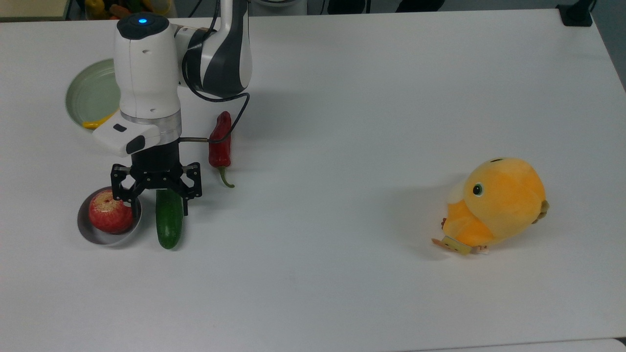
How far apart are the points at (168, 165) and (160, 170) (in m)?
0.015
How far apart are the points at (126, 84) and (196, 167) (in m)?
0.193
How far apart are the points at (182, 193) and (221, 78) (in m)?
0.225
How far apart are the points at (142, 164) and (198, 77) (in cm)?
16.5
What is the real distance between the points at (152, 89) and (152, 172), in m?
0.149
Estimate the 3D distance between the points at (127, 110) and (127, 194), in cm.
17.6
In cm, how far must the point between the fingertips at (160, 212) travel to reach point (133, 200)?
5.7
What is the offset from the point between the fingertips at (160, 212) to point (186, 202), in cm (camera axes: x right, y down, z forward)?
5.2, -2.1, -1.5
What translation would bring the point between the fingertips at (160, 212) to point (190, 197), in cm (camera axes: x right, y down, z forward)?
5.9, -2.8, -1.4
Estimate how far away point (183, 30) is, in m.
0.676
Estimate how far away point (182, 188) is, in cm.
76.4
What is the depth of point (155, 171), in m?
0.701
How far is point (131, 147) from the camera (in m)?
0.630
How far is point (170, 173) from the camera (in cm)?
74.0
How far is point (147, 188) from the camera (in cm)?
74.7
